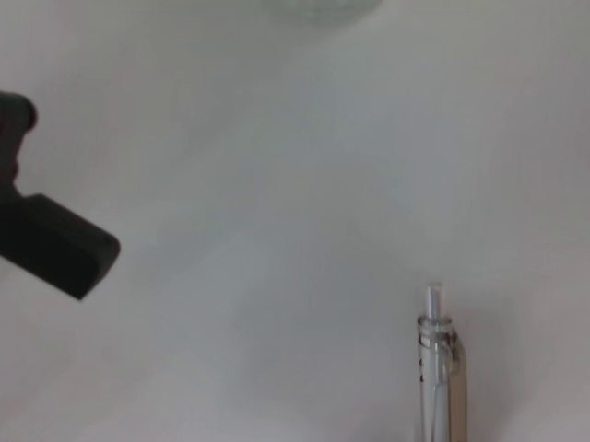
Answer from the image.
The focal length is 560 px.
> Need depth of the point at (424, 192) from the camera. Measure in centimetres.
~18.4 cm
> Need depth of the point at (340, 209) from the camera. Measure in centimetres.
~18.4 cm
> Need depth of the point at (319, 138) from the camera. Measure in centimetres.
~18.6 cm
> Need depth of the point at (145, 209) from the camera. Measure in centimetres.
~18.6 cm
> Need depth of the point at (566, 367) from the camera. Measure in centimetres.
~18.0 cm
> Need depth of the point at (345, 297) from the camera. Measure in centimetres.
~18.3 cm
